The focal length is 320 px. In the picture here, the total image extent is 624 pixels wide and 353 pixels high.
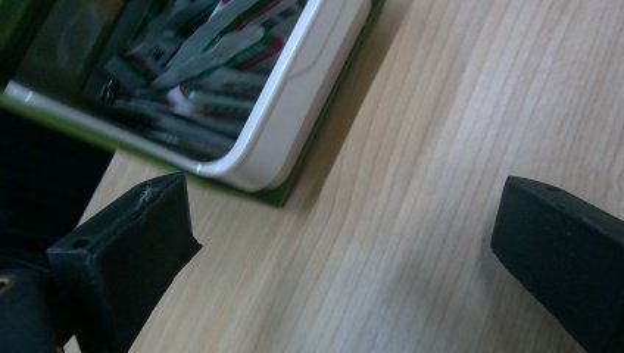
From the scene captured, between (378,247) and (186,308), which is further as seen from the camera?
(186,308)

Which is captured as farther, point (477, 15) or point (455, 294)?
point (477, 15)

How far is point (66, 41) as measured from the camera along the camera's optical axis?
164mm

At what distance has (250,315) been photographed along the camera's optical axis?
0.532 ft

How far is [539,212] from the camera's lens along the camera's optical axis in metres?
0.074

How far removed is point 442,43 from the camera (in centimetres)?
14.8

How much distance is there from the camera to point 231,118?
0.136 m

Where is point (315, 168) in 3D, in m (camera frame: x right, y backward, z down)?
(0.002, -0.170, -0.004)

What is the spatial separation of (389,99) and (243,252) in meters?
0.115

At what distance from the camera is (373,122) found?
0.157 meters

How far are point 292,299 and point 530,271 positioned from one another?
10.2 centimetres

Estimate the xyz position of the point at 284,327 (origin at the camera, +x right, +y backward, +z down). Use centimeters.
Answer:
(-1.3, -14.7, 7.0)

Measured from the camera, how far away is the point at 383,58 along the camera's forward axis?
168 millimetres

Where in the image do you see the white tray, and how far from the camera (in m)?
(295, 111), 0.118 m

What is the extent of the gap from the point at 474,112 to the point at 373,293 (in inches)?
3.25

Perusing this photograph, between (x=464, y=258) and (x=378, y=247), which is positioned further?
(x=378, y=247)

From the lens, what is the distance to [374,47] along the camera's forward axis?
0.575 feet

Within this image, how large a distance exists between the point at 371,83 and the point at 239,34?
0.240 feet
